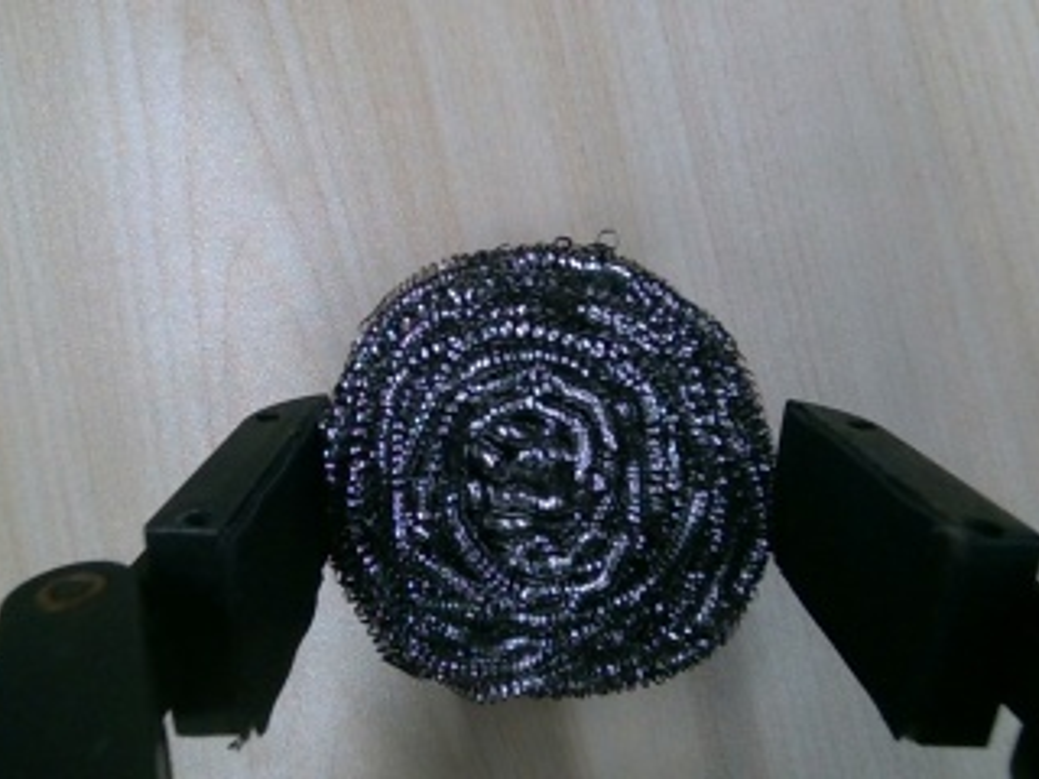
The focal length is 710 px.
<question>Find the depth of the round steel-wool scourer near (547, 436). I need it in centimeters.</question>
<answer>Its depth is about 8.4 cm.</answer>
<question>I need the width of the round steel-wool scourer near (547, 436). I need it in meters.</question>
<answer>0.051 m, roughly.</answer>
